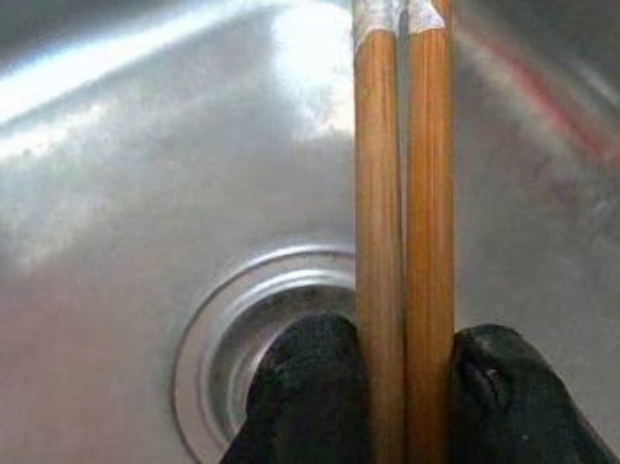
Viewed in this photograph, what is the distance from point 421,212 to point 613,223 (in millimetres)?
225

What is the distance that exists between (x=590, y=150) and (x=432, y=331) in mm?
240

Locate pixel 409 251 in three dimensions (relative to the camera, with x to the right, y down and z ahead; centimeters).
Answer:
(1.3, 0.3, 9.3)

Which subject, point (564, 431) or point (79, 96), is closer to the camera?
point (564, 431)

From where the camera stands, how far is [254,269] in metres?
0.289

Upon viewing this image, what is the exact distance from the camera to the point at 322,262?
0.951ft

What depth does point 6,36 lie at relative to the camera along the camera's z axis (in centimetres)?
30.3

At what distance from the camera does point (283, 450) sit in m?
0.067

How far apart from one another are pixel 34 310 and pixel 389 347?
0.230 metres

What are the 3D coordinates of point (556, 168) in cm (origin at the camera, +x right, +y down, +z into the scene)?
(10.5, -2.7, 30.3)

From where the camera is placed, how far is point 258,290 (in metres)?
0.284

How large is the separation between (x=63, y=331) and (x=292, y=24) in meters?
0.173

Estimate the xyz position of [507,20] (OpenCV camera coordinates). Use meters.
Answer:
(0.086, -0.092, 0.318)

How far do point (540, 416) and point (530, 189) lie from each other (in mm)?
247

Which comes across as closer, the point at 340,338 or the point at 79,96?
the point at 340,338

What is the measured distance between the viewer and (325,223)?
0.300 m

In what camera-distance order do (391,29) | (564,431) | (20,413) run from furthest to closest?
(20,413)
(391,29)
(564,431)

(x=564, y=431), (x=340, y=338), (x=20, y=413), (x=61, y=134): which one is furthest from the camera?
(x=61, y=134)

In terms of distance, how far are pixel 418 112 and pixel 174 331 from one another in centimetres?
19.5

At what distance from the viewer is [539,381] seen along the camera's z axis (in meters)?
0.075

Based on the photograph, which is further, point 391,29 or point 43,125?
point 43,125

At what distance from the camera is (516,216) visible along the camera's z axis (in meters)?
0.300

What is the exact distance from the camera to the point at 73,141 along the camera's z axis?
1.046 feet
